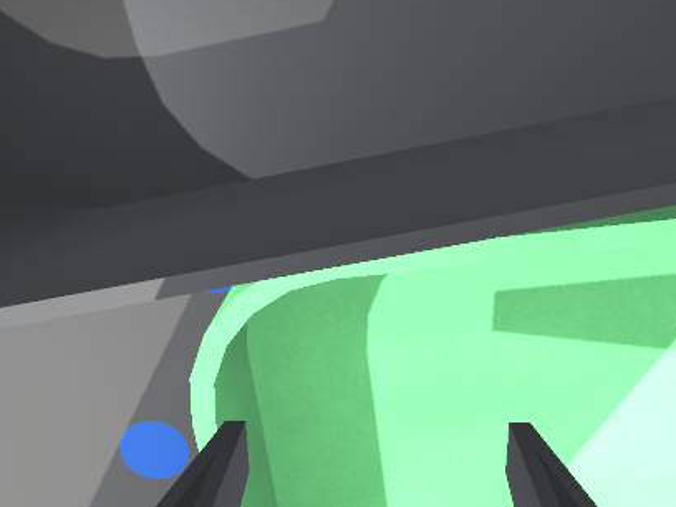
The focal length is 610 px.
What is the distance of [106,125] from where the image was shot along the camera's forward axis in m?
0.131

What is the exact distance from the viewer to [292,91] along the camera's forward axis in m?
0.126

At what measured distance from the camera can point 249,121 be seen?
129mm

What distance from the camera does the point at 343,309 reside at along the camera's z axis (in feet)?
0.466

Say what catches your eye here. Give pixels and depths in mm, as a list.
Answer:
- tray (622, 378): 144 mm

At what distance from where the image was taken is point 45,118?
13.1 centimetres

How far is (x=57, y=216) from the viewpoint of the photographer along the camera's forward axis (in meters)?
0.132

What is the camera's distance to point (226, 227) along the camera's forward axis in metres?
0.098
